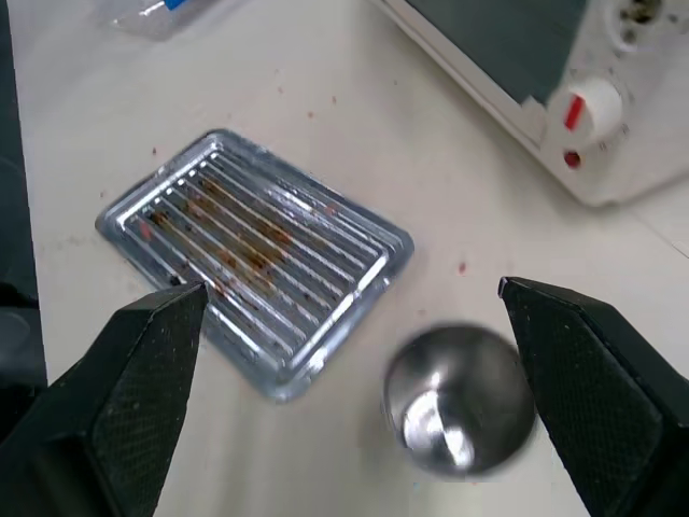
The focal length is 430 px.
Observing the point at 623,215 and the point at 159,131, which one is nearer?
the point at 623,215

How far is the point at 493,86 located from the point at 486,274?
0.14 metres

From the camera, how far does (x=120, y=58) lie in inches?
19.33

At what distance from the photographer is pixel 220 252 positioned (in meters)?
0.30

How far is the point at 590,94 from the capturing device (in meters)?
0.21

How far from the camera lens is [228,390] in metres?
0.25

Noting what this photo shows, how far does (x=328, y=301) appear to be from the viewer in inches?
10.39

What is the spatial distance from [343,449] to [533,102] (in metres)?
0.24

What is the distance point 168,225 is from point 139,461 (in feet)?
0.91

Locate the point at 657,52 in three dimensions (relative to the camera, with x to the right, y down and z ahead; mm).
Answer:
(143, -92, 187)

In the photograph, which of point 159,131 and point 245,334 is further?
point 159,131

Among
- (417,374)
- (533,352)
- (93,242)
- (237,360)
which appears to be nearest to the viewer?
(533,352)

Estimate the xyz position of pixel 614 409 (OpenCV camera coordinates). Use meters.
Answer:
(0.042, 0.023, 0.064)

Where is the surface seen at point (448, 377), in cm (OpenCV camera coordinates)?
(5.1, 5.5, 19.4)

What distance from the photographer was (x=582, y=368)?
7.1 centimetres

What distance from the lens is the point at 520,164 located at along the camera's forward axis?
0.32m

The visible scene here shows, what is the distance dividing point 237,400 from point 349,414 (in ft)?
0.21

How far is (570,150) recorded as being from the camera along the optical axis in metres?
0.25

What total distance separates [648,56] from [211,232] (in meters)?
0.27

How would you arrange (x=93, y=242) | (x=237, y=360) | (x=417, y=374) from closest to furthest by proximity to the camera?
(x=417, y=374) → (x=237, y=360) → (x=93, y=242)

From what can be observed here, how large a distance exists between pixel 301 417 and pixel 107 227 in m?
0.22

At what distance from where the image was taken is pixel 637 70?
0.20m

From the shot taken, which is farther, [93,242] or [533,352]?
[93,242]
